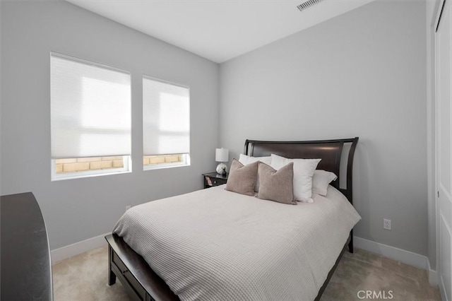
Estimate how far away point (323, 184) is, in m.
2.244
